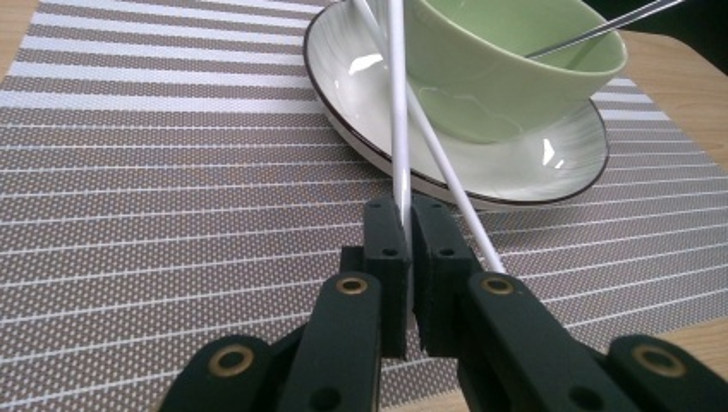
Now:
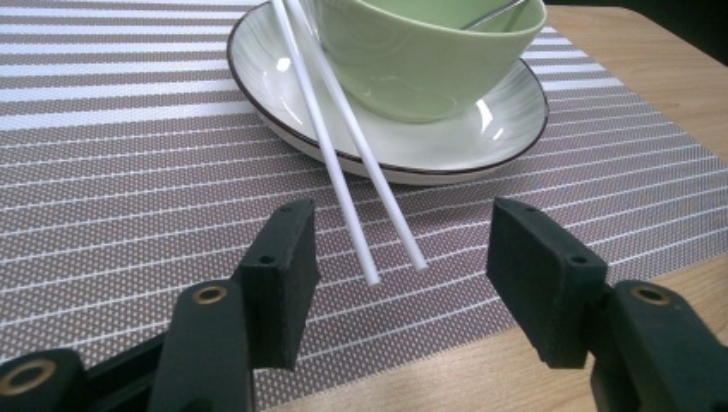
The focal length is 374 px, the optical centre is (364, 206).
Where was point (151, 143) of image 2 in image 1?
[220, 136]
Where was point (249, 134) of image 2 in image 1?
[315, 136]
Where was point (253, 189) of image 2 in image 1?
[315, 195]
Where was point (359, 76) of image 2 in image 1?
[434, 93]
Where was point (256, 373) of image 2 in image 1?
hidden
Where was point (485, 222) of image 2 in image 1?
[538, 250]
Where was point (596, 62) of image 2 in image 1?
[644, 93]
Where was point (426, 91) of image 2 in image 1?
[499, 117]
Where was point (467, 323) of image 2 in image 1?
hidden
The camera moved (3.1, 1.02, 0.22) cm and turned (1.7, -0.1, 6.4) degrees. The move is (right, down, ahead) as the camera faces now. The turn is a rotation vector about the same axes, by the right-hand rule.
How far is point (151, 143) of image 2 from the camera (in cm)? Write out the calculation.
In image 1: (220, 136)
Lens distortion: small
Corrected for the turn = (220, 136) rotated by (-1.7, 0.1, -6.4) degrees = (215, 164)
Shift in x = 215 − 151 = 64 px
Pixels from centre = 215 − 364 = -149 px
Depth = (focal length × move right − pixels from centre × move ahead) ÷ shift = (374 × 3.1 − (-149) × 0.22) ÷ 64 = (1159.4 − (-32.78)) ÷ 64 = 1192.18 ÷ 64 = 18.6 cm
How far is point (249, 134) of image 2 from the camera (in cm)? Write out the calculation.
In image 1: (315, 136)
Lens distortion: small
Corrected for the turn = (315, 136) rotated by (-1.7, 0.1, -6.4) degrees = (309, 153)
Shift in x = 309 − 249 = 60 px
Pixels from centre = 309 − 364 = -55 px
Depth = (focal length × move right − pixels from centre × move ahead) ÷ shift = (374 × 3.1 − (-55) × 0.22) ÷ 60 = (1159.4 − (-12.1)) ÷ 60 = 1171.5 ÷ 60 = 19.5 cm
